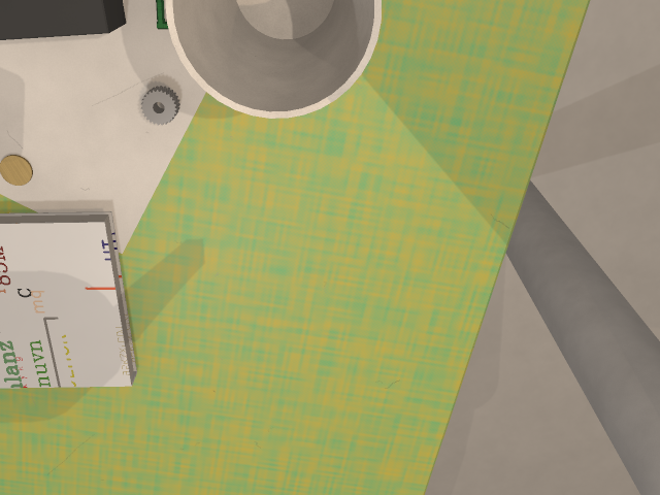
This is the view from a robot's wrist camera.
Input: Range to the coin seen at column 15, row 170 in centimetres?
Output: Approx. 42.7 cm.
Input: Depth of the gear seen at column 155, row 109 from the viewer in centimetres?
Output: Approx. 40.5 cm.
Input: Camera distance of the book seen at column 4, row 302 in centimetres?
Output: Approx. 45.0 cm.
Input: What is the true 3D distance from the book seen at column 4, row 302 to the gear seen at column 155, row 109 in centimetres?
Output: Approx. 16.7 cm.
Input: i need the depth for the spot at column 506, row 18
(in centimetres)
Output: Approx. 39.6 cm.
